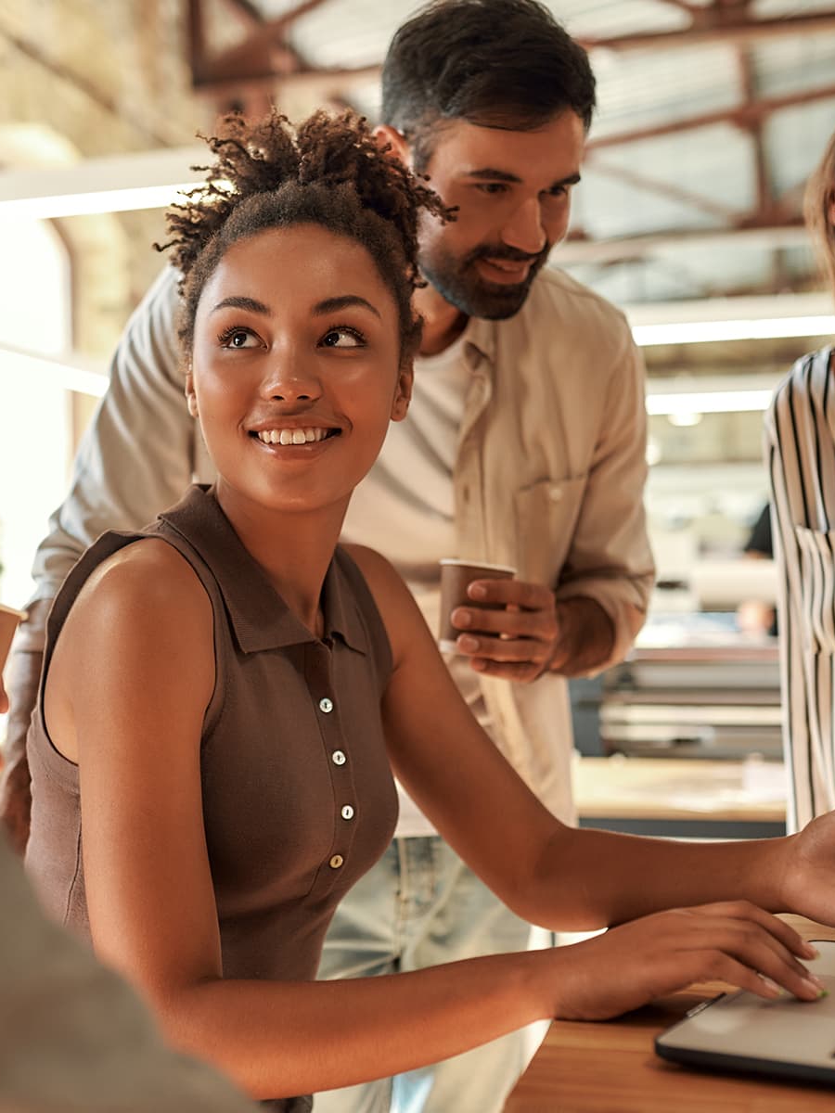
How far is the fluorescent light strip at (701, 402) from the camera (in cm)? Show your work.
Edges: (646, 405), (770, 399)
Real size ≈ 32.2 cm
Size in the image = √((770 − 646)² + (405 − 399)²) = 124 px
Focal length ≈ 1520 px
Distance = focal length × real size / size in the image = 1520 × 32.2 / 124 = 394.7 cm
